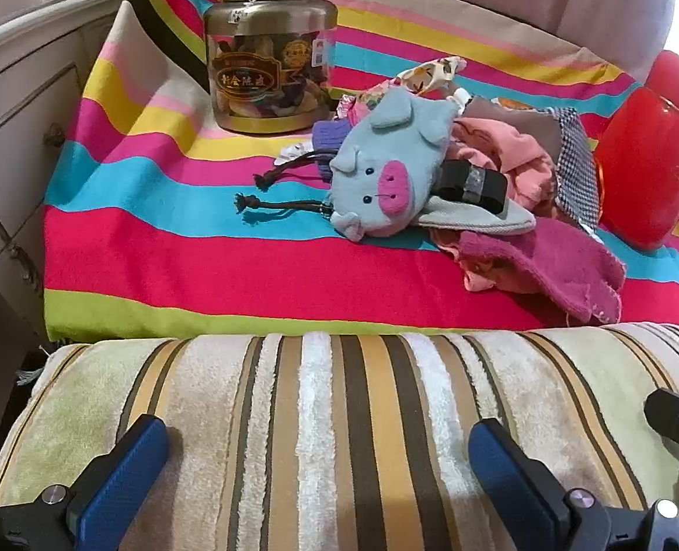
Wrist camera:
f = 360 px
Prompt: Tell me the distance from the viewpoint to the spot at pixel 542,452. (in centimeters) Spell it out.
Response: Ten centimetres.

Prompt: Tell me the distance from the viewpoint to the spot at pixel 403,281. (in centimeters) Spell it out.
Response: Twenty-three centimetres.

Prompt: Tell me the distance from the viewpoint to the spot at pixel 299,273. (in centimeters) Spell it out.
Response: Twenty-three centimetres.

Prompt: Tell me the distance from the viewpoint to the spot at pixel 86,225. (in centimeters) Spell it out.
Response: Twenty-one centimetres.

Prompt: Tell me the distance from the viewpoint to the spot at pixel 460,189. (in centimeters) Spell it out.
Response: Twenty-three centimetres.

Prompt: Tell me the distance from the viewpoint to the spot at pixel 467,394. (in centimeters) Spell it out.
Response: Twelve centimetres.

